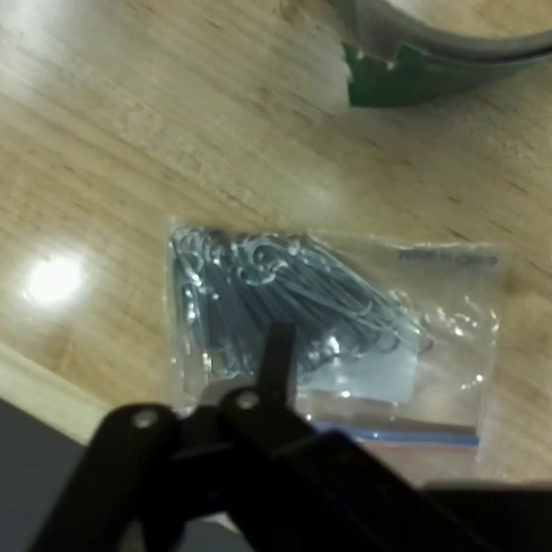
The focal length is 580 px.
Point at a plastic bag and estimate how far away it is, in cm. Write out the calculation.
Position in the image: (386, 301)
Endpoints: (173, 325), (495, 347)
Span in the image = √((495 − 173)² + (347 − 325)²) = 323 px
Real span ≈ 10.3 cm
Distance = focal length × real span / span in the image = 580 × 10.3 / 323 = 18.5 cm
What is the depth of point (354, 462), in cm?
9.1
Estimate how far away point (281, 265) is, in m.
0.179
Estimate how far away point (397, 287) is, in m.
0.180
